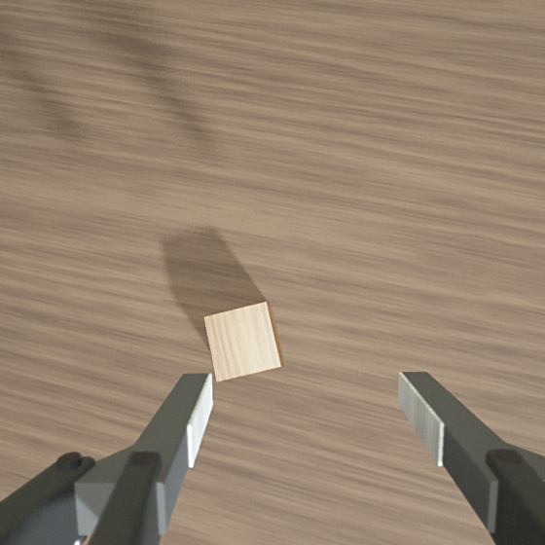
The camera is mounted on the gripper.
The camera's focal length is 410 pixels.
[INFO] closest to lens, the cube at (243, 341) or the surface at (3, 261): the cube at (243, 341)
[INFO] distance from camera to the surface at (345, 234): 24.1 cm
[INFO] the surface at (304, 211) z distance from camera: 24.6 cm
